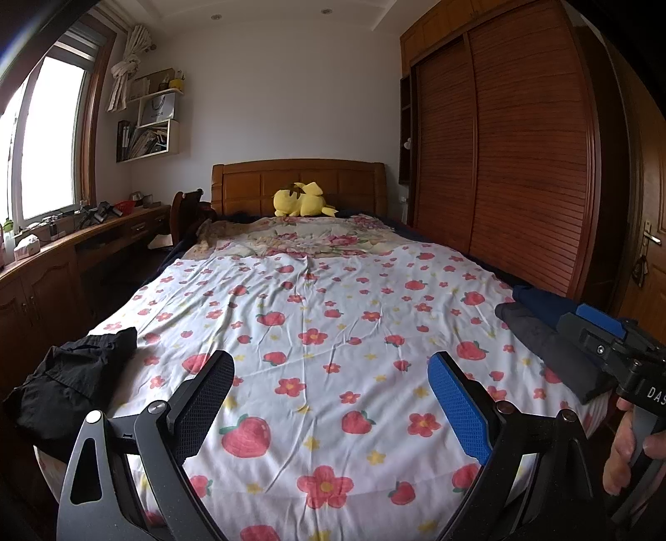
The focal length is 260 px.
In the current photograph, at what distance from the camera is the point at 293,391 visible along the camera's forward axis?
28.4cm

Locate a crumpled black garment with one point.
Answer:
[70, 374]

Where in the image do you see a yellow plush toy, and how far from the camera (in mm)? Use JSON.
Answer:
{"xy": [302, 199], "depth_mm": 1429}

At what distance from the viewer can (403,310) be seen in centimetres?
48.0

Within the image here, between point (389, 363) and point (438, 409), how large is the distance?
100 mm

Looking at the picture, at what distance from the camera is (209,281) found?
0.601 meters

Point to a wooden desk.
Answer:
(45, 266)

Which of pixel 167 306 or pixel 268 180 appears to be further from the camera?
pixel 268 180

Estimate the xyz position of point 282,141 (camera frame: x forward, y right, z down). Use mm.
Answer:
(1565, -338, -947)

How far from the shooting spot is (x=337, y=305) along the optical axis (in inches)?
19.54

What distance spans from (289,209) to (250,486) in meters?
1.410

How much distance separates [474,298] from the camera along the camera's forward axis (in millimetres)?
486

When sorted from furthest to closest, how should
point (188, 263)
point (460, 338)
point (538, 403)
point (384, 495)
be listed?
1. point (188, 263)
2. point (460, 338)
3. point (538, 403)
4. point (384, 495)

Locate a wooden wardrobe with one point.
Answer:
(520,167)

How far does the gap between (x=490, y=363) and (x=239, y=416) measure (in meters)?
0.342

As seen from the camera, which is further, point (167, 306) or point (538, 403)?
point (167, 306)

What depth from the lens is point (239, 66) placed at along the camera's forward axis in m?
1.293

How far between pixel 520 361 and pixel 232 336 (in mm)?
452

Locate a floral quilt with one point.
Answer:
(308,239)

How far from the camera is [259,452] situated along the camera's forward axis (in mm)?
200

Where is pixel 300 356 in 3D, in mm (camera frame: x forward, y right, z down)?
(350, -44, 105)

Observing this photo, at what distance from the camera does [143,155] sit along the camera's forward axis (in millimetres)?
1329
